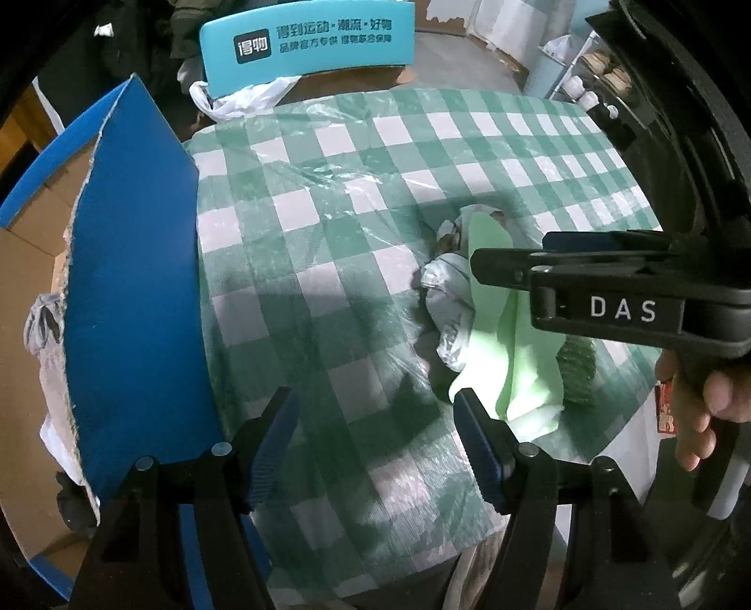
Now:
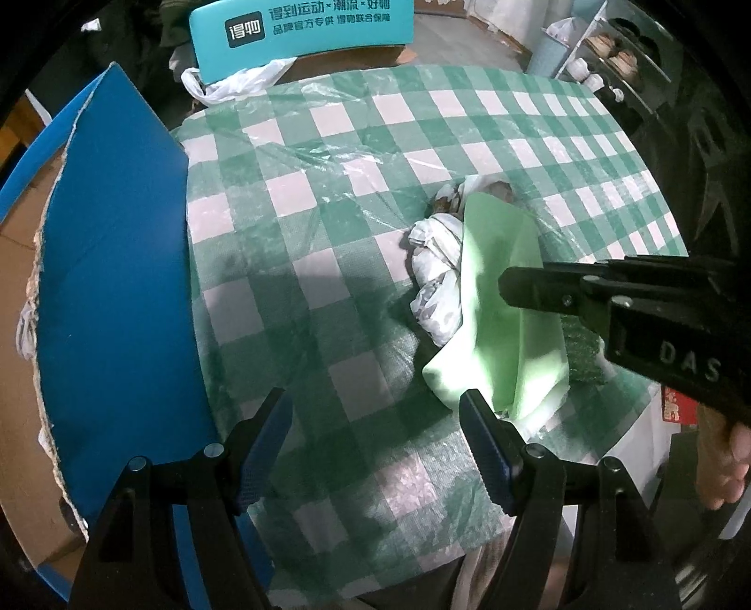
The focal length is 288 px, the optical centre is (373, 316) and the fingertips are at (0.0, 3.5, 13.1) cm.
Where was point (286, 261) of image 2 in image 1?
[290, 272]
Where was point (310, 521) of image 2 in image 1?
[308, 517]
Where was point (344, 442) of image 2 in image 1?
[341, 442]
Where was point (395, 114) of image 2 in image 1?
[394, 136]
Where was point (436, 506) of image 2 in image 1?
[429, 506]
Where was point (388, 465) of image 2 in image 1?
[383, 465]
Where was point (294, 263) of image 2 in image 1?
[298, 274]
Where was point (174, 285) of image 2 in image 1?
[185, 291]
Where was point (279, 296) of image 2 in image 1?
[284, 303]
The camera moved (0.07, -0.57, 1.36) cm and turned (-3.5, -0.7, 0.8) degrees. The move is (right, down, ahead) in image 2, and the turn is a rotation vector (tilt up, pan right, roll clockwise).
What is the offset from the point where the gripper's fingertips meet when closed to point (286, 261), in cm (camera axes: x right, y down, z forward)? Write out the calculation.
In image 1: (290, 272)
Lens distortion: small
Corrected for the turn = (290, 272) rotated by (3.5, 0.7, -0.8) degrees = (292, 255)
Shift in x = 292 − 286 = 6 px, too small to triangulate
Depth by eye ≈ 17.1 cm
Right of the camera ≈ -5.4 cm
Down from the camera ≈ -3.4 cm
Offset = (right, down, depth) − fingertips = (-5.4, -3.4, 17.1) − (0.0, 3.5, 13.1) = (-5.4, -6.9, 4.0) cm
If I closed now, would that point be between the fingertips? no
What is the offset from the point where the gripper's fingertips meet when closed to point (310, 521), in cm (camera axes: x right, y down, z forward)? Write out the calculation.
In image 1: (308, 517)
Lens distortion: large, but it mostly cancels out here
Corrected for the turn = (308, 517) rotated by (3.5, 0.7, -0.8) degrees = (317, 492)
Shift in y = 492 − 521 = -29 px
Pixels from centre = 492 − 316 = 176 px
Depth = (focal length × move down − pixels from centre × move ahead) ÷ shift = (288 × (-0.57) − 176 × 1.36) ÷ (-29) = (-164.16 − 239.36) ÷ (-29) = -403.52 ÷ (-29) = 13.9 cm
Right of the camera ≈ -3.8 cm
Down from the camera ≈ 12.4 cm
Offset = (right, down, depth) − fingertips = (-3.8, 12.4, 13.9) − (0.0, 3.5, 13.1) = (-3.8, 8.9, 0.8) cm
If I closed now, would that point be between the fingertips? no
